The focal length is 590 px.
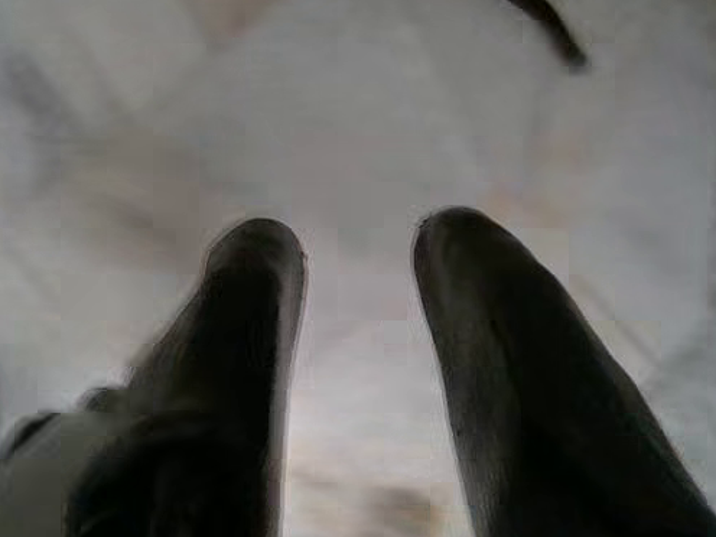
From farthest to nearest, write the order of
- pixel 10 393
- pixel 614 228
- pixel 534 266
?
pixel 614 228
pixel 10 393
pixel 534 266

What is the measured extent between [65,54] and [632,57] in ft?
2.495

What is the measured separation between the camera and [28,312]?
62.3 cm

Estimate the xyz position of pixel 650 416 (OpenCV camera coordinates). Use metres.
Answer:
(0.042, 0.021, 0.086)

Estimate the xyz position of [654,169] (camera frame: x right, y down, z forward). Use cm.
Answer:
(42.7, -14.2, 87.2)

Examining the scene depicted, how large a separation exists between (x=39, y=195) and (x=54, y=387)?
0.689 ft

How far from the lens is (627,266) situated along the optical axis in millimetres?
849

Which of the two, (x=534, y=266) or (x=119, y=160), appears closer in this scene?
(x=534, y=266)

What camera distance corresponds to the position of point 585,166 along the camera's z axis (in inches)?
33.25

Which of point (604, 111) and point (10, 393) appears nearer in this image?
point (10, 393)

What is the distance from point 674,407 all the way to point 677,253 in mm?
220

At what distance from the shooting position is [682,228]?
0.873 metres

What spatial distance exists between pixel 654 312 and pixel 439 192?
1.228 feet

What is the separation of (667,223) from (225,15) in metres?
0.666

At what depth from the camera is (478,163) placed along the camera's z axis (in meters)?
0.774

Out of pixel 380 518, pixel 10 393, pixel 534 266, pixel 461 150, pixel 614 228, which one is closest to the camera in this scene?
pixel 534 266

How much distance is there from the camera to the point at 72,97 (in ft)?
2.105

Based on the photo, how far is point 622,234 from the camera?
0.851m

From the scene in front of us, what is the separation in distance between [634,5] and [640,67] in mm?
92

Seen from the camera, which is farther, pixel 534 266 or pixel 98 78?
pixel 98 78

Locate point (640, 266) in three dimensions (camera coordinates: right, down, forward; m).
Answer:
(0.400, -0.003, 0.853)

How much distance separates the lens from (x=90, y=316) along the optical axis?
634mm

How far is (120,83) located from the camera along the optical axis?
0.651 metres
